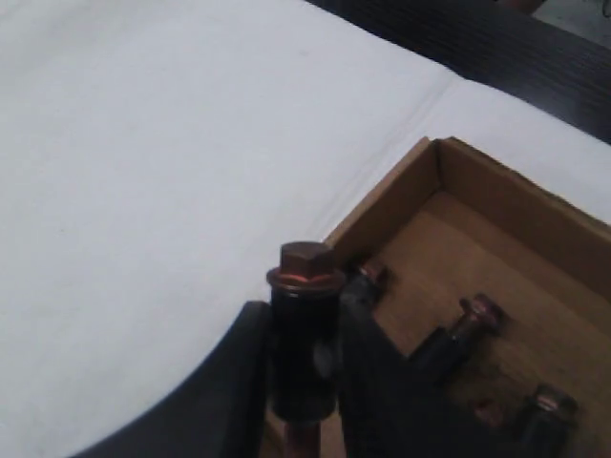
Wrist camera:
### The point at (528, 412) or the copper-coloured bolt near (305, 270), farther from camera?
The point at (528, 412)

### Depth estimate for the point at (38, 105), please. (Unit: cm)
Approximately 31.7cm

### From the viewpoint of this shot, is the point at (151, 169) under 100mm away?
No

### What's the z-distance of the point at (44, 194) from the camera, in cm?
Approximately 28.4cm

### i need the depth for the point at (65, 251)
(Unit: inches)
Approximately 10.4in

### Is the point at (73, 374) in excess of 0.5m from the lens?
No

